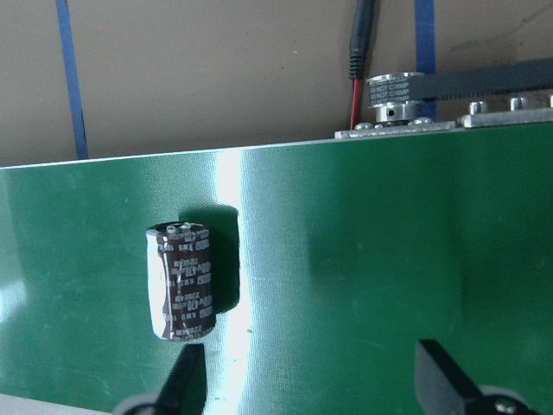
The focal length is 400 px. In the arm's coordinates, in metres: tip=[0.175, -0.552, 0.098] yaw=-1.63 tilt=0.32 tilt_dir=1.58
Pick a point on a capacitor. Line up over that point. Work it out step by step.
Capacitor: pixel (179, 261)
Going straight down, the gripper lands at: (325, 323)
Error right in the image ≈ -0.063 m
Error up in the image ≈ 0.032 m
Image right, in the arm's axes = (cos(yaw), sin(yaw)) = (cos(-1.63), sin(-1.63)) = (-0.059, -0.998)
Image up, in the arm's axes = (-sin(yaw), cos(yaw)) = (0.998, -0.059)
Move = error right * image right + error up * image up = -0.063 * (-0.059, -0.998) + 0.032 * (0.998, -0.059) = (0.036, 0.061) m
New position = tip + move = (0.175, -0.552) + (0.036, 0.061) = (0.211, -0.491) m
Distance to move = sqrt(0.036^2 + 0.061^2) = 0.071 m
Lined up to begin with (within 0.02 m)? 0.071 >= 0.02, so no
